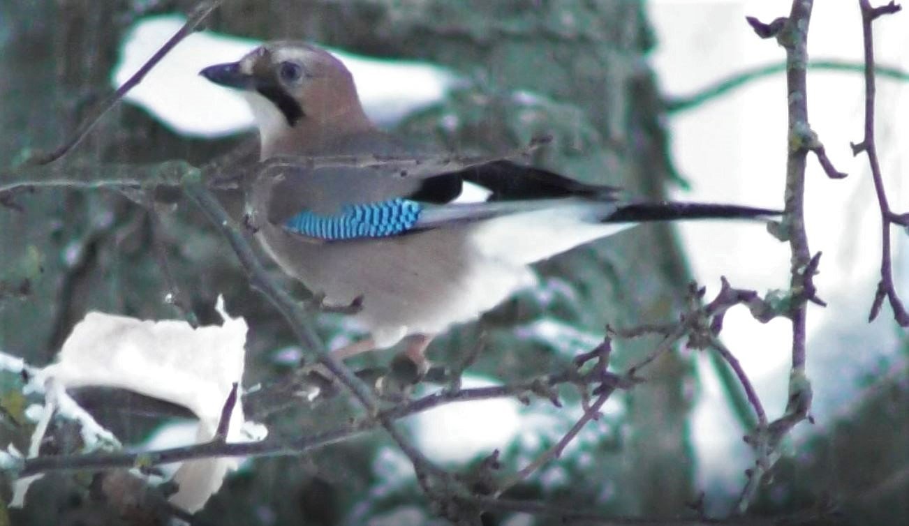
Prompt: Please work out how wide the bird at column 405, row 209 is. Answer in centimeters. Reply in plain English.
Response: The estimated width of the bird at column 405, row 209 is 11.6 centimeters.

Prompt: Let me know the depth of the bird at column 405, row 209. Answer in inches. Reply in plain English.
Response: In camera coordinates, the bird at column 405, row 209 has a depth of 40.1 inches.

